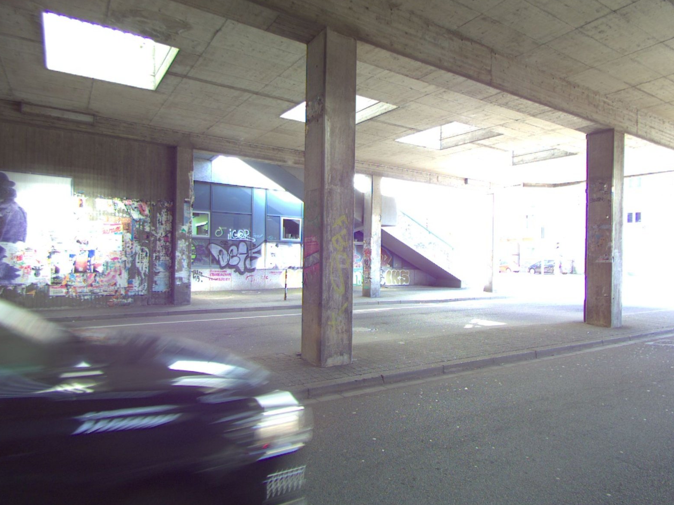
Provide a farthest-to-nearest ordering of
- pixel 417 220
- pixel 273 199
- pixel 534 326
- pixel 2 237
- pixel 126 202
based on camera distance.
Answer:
pixel 417 220 → pixel 273 199 → pixel 126 202 → pixel 2 237 → pixel 534 326

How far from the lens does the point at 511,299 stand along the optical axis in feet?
51.3

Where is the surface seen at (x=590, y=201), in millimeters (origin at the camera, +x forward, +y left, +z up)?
(9398, -5484, 1051)

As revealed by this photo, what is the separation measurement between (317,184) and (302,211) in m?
0.47

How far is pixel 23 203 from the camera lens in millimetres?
10233

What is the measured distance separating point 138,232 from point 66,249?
1776 mm

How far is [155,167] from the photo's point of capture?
11917 millimetres

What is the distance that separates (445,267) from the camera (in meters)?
20.8

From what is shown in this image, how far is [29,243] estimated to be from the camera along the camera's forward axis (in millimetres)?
10304

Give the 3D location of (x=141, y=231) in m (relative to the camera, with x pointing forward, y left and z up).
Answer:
(11.71, 5.50, 0.57)

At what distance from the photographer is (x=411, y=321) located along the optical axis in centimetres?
970

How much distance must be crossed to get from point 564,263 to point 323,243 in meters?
48.6

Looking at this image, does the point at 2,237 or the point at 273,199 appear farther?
the point at 273,199

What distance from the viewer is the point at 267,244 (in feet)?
57.9

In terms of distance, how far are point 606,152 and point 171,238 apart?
10967mm

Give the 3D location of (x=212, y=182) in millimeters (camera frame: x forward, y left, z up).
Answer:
(16374, 4837, 2619)

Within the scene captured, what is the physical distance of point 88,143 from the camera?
11011 mm

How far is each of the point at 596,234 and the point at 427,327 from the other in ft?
13.7

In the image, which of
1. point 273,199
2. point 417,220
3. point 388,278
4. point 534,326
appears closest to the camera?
point 534,326

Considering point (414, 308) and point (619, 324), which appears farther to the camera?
point (414, 308)

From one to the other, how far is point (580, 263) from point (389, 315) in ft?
14.6

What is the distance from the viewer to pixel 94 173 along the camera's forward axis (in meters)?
11.1

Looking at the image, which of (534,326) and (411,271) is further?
(411,271)
